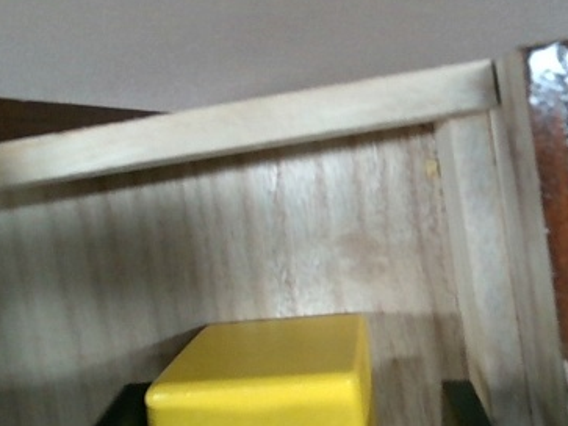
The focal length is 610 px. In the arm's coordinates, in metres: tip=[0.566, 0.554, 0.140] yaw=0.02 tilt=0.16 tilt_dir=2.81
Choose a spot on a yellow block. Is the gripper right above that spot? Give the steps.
Yellow block: pixel (255, 406)
Going straight down, the gripper lands at: (298, 401)
Gap right in the picture: about -0.003 m
Gap up in the picture: about 0.011 m
Picture right, in the arm's axes = (cos(yaw), sin(yaw)) = (cos(0.02), sin(0.02)) = (1.000, 0.020)
Picture up, in the arm's axes = (-sin(yaw), cos(yaw)) = (-0.020, 1.000)
Move = gap right * picture right + gap up * picture up = -0.003 * (1.000, 0.020) + 0.011 * (-0.020, 1.000) = (-0.003, 0.011) m
Target = tip + move = (0.566, 0.554) + (-0.003, 0.011) = (0.563, 0.565) m
Length of the move = sqrt((-0.003)^2 + 0.011^2) = 0.011 m
Lined up (within 0.02 m)? 0.011 < 0.02, so yes
